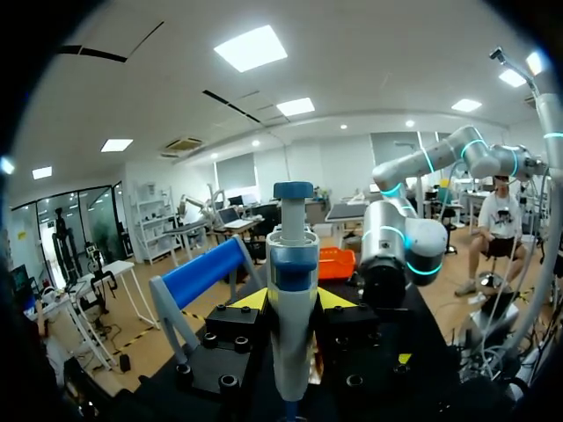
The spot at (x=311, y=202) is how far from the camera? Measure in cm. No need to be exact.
420 centimetres
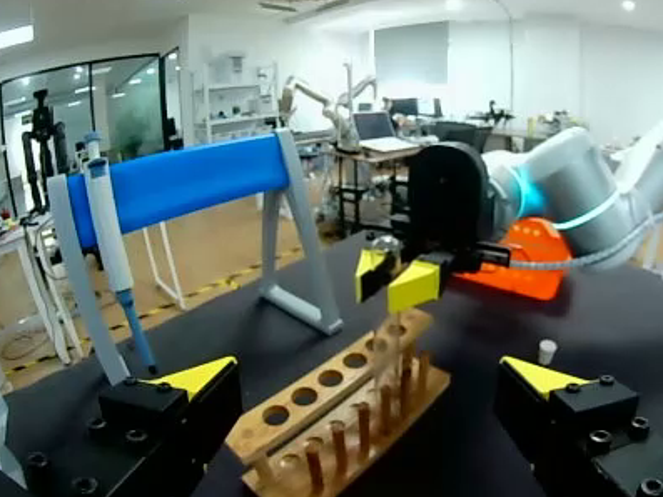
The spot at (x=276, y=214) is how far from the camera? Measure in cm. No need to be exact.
50 centimetres
